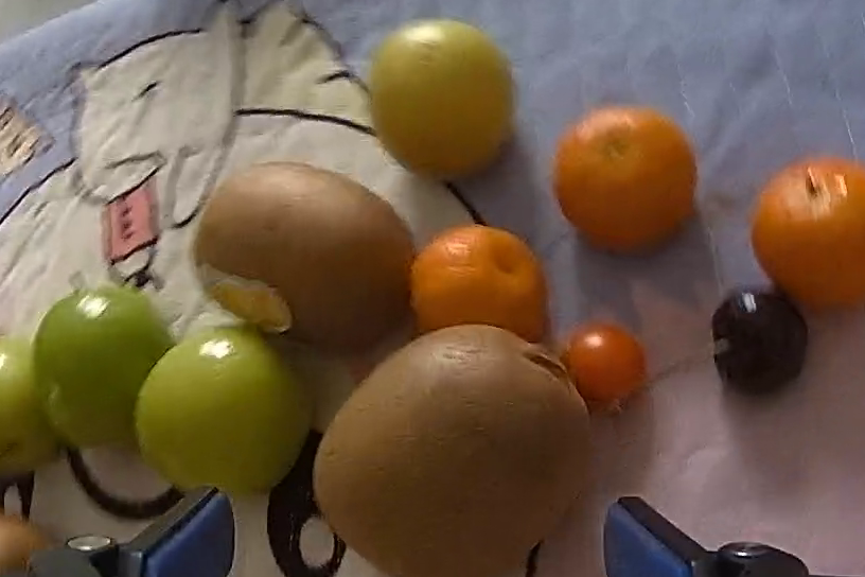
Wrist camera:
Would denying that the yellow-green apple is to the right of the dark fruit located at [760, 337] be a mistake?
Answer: No.
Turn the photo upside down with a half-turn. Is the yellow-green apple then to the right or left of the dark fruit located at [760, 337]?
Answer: Right.
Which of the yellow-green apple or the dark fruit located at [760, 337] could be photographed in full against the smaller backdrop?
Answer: The dark fruit.
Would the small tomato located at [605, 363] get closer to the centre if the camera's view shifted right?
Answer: Yes.
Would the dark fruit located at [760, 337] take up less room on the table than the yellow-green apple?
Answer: Yes.
